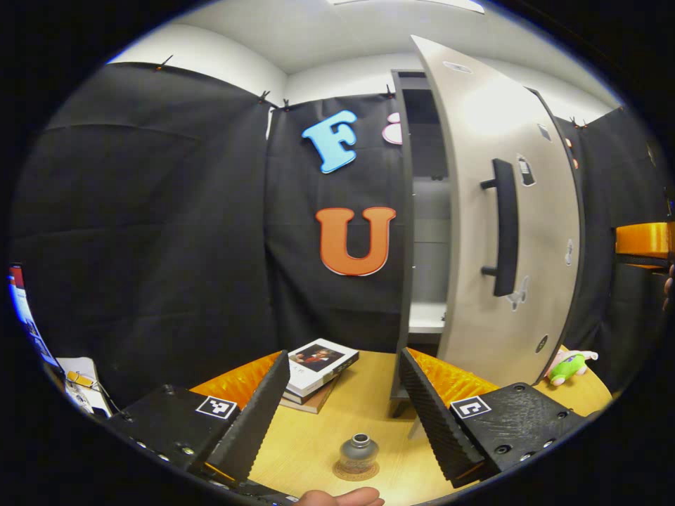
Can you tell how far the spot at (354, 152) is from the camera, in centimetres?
85cm, roughly.
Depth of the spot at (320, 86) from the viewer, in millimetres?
I'd estimate 898mm.
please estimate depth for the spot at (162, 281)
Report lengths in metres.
The spot at (162, 281) sits about 0.56m away.
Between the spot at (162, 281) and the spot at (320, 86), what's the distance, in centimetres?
The distance is about 126cm.
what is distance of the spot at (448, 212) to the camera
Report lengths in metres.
I'd say 0.56m.
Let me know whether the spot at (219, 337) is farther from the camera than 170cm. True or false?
False.
